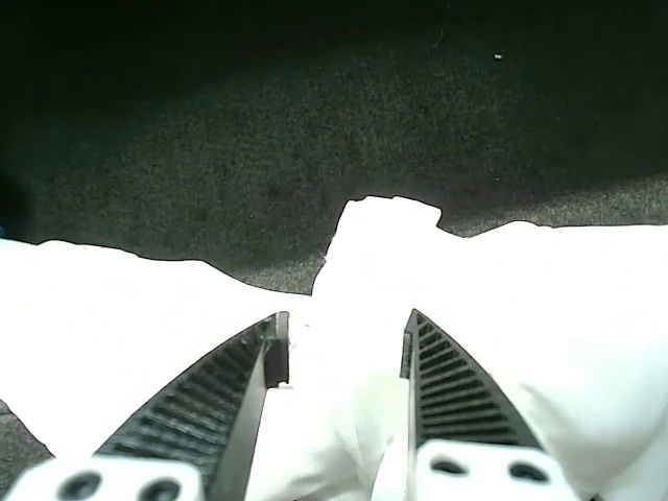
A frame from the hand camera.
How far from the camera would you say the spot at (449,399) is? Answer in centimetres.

Roughly 9.4 cm from the viewpoint.

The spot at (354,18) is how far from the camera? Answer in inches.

The depth is 9.2 in.

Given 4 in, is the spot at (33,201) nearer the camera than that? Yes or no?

no

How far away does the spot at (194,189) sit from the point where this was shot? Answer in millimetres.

About 221 mm from the camera.

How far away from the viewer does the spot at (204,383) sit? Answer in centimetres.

9.9 cm or so.

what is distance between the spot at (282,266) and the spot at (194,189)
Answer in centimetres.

~5.6 cm

